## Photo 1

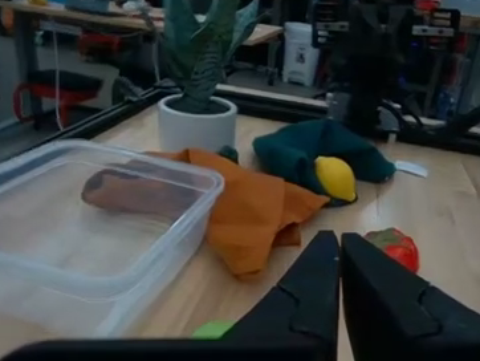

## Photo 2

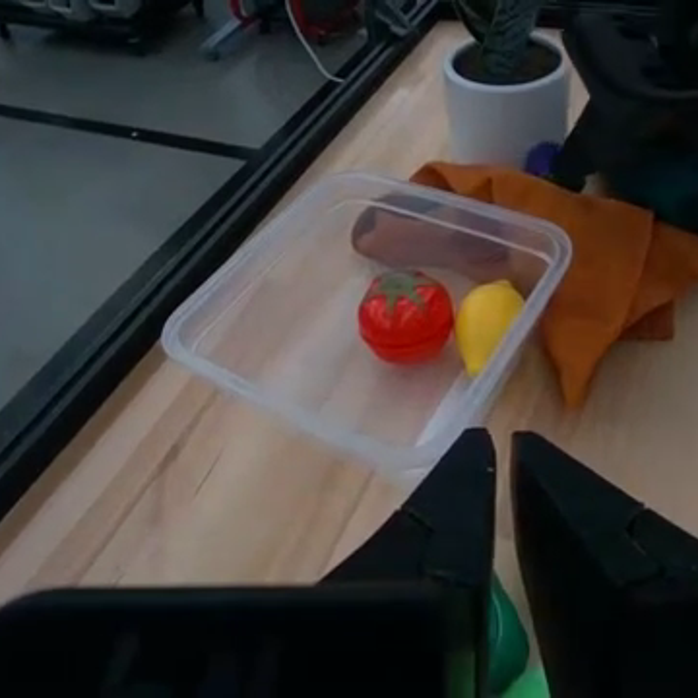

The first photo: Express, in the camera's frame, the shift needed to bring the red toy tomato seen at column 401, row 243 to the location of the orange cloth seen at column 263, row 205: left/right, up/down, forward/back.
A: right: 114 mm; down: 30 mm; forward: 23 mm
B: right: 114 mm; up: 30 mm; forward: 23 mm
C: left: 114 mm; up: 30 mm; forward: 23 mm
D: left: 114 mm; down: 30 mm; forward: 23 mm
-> C
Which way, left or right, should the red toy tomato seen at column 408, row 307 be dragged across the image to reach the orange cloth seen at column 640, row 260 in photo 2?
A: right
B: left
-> A
